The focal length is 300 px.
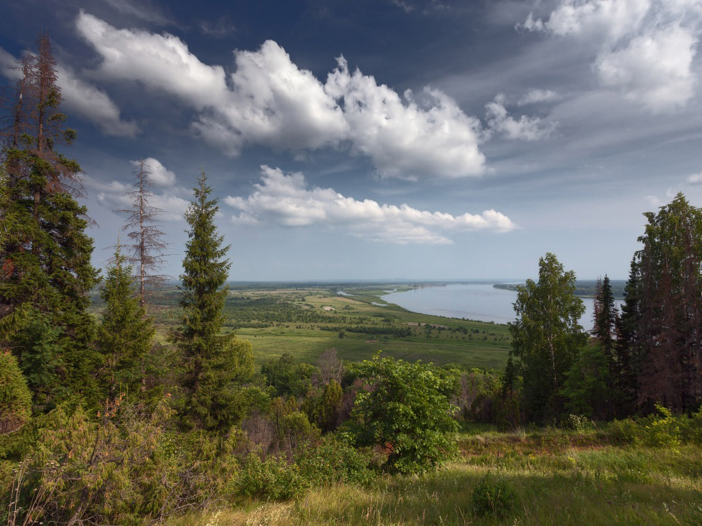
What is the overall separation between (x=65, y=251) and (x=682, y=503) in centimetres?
2063

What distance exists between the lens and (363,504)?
5.48m

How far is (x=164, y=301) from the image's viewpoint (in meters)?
18.5

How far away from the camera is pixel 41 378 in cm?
1168

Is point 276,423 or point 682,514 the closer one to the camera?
point 682,514

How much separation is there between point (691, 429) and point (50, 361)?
24.5m

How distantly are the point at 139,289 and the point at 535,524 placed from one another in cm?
1955

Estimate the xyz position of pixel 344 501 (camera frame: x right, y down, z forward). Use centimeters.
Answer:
(-12, 456, 565)

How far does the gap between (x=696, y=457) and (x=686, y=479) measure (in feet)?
10.4

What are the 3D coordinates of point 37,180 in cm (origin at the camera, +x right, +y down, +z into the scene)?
(-1301, -342, 1256)

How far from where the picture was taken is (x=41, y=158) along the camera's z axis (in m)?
12.7

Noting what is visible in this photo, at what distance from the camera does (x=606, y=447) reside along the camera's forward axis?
438 inches

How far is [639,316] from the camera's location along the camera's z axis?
21437mm

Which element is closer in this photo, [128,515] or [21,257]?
[128,515]

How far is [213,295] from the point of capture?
15165 mm

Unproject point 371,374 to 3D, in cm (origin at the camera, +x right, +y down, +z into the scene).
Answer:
(70, 370, 975)

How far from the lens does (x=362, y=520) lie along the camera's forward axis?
185 inches

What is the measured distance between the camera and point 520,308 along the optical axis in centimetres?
2460

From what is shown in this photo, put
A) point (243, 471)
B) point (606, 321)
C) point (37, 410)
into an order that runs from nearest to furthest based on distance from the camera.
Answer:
point (243, 471) → point (37, 410) → point (606, 321)

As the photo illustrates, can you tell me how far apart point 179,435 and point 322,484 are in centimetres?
731

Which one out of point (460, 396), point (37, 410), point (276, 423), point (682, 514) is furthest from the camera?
point (460, 396)

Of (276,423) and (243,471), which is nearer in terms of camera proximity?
(243,471)

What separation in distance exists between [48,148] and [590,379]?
107 ft
